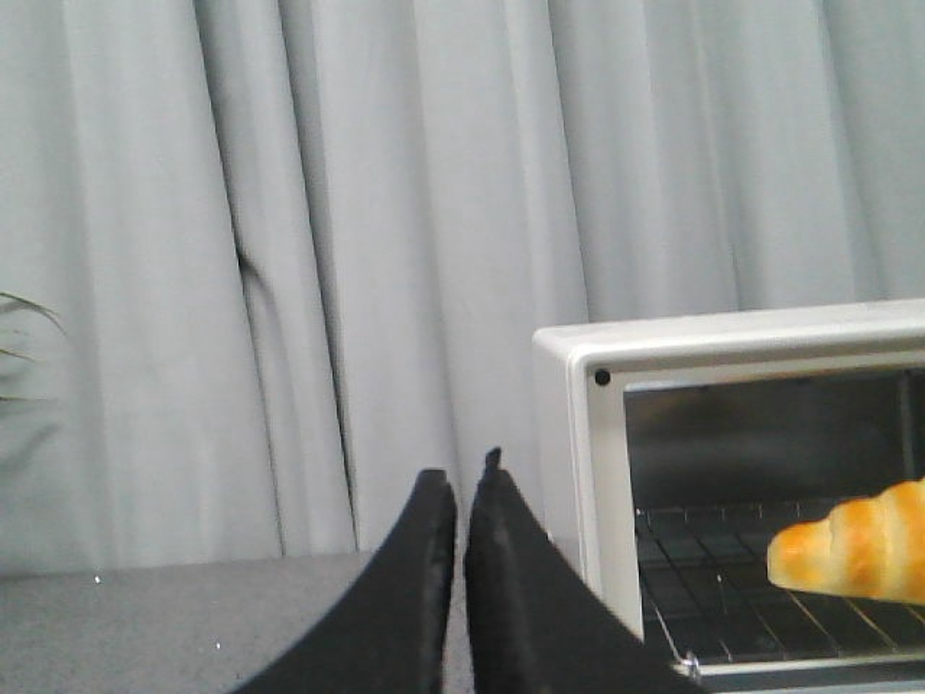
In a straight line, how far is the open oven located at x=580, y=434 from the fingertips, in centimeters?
23.1cm
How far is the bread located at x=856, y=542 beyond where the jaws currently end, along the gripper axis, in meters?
0.177m
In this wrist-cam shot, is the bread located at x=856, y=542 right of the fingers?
yep
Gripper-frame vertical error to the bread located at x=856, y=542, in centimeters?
14.3cm down
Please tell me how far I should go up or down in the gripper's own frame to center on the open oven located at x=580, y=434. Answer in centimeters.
9.9cm down
